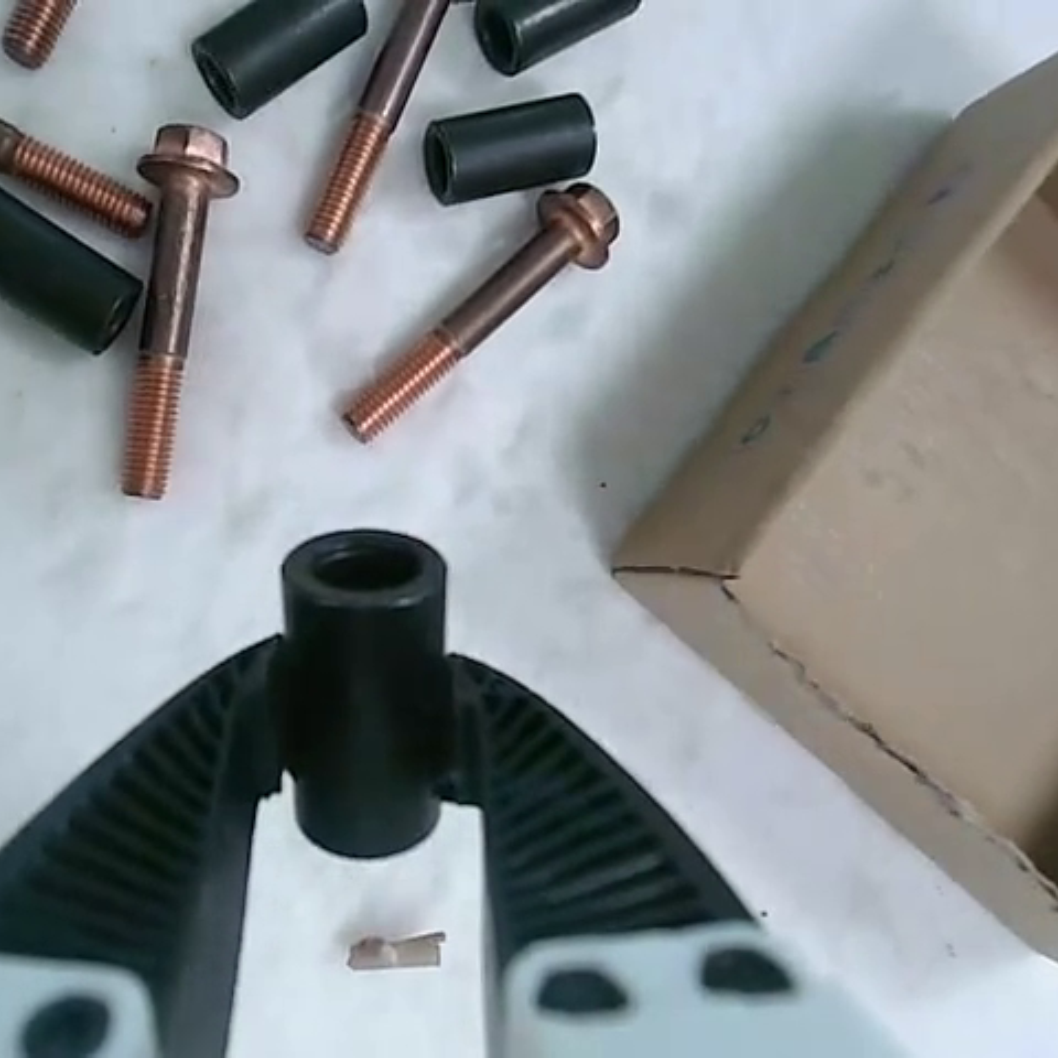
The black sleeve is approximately 0.9 inches in width.
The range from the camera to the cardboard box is 9.6 inches.
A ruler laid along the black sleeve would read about 1.7 inches.
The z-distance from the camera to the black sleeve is 4.6 inches.
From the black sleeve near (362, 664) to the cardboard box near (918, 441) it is 7.3 inches.
